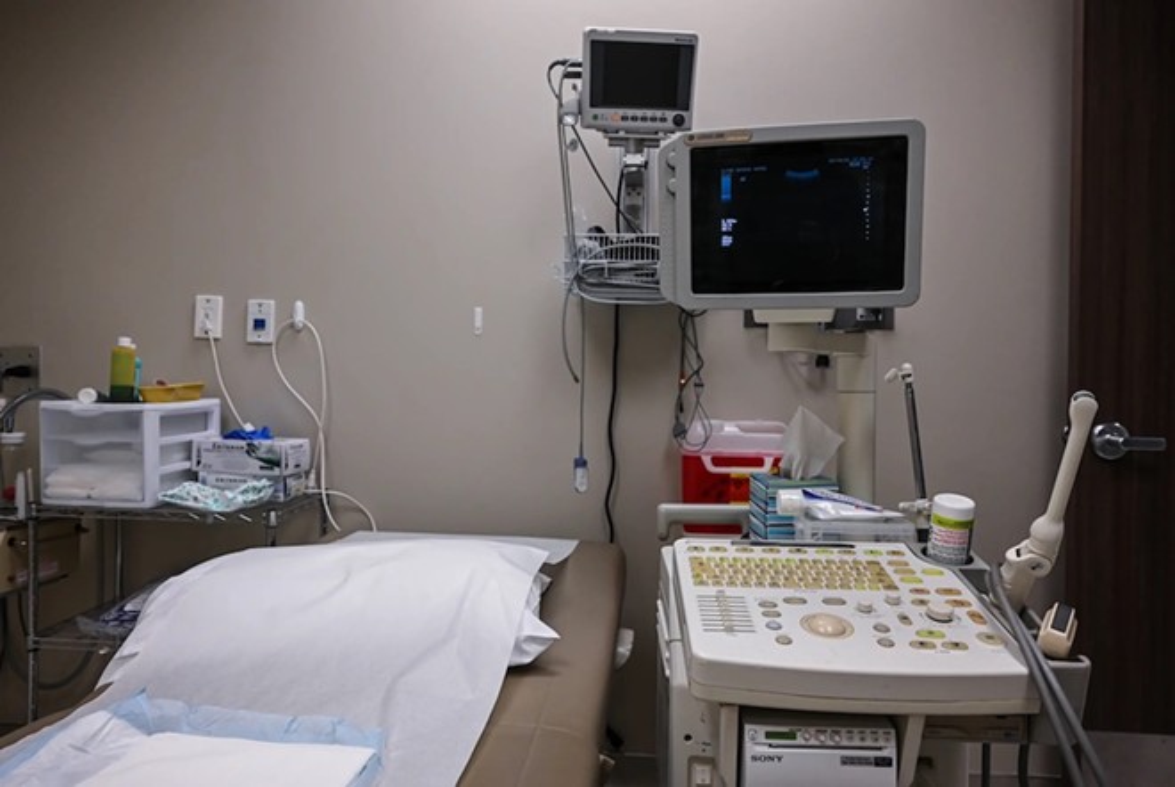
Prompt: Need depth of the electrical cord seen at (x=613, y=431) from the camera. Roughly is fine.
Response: 1.7 m

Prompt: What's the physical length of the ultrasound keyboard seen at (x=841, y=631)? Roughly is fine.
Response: 0.4 m

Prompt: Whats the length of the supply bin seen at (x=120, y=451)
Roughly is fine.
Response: 0.4 m

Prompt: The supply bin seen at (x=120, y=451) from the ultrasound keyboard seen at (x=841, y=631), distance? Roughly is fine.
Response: 1.5 m

